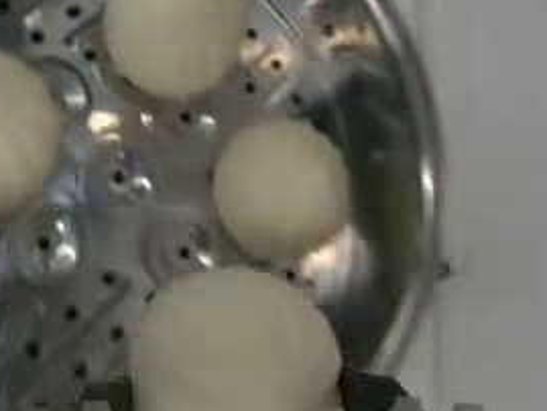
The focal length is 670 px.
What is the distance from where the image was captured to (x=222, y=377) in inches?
9.06

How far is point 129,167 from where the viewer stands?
34.3cm

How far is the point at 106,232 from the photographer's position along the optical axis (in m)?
0.33

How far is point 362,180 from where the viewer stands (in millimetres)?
367

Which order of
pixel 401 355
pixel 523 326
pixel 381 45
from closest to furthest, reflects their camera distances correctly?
1. pixel 401 355
2. pixel 381 45
3. pixel 523 326

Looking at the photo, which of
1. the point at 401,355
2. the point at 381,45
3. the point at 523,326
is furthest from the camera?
the point at 523,326

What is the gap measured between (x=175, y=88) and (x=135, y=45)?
0.03 meters

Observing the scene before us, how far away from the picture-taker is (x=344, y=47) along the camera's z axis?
0.38m

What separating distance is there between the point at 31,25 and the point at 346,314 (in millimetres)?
218

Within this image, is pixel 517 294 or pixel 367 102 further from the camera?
pixel 517 294

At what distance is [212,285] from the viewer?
0.24 meters

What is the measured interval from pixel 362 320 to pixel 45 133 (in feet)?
0.57

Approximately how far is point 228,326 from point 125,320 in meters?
0.11

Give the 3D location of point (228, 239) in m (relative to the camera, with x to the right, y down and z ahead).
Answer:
(-0.025, 0.018, 0.356)

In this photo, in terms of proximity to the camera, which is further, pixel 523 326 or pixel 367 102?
pixel 523 326

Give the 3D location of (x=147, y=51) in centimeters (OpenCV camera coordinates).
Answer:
(-6.2, -7.4, 32.2)

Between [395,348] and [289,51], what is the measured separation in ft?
0.59

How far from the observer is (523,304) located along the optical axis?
22.23 inches

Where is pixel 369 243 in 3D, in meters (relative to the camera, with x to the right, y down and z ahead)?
(0.049, 0.020, 0.355)

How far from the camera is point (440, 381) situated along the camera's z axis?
1.822ft

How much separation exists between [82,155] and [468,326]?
0.36m

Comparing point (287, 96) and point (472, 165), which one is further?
point (472, 165)

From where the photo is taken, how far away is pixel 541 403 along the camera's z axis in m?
0.55
